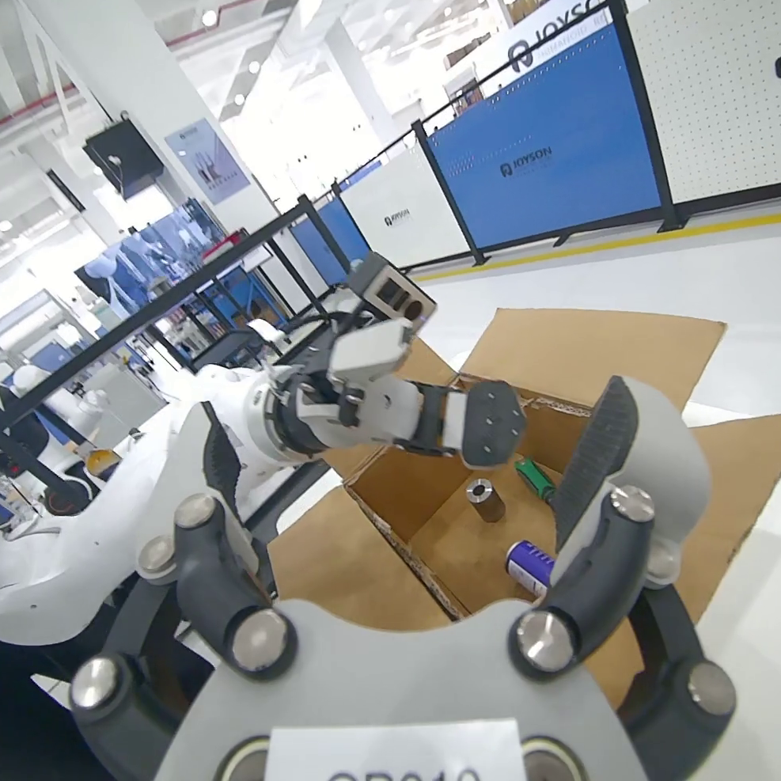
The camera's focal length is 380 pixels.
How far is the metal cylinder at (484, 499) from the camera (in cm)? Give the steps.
Actual size ≈ 6.1 cm
Endpoints: (472, 480), (498, 520)
Size in the image = √((498 - 472)² + (520 - 480)²) = 48 px
Depth = focal length · actual size / size in the image = 380 · 6.1 / 48 = 48.3 cm
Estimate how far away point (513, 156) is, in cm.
254.8
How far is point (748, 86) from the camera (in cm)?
151.0
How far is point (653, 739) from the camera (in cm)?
5.7
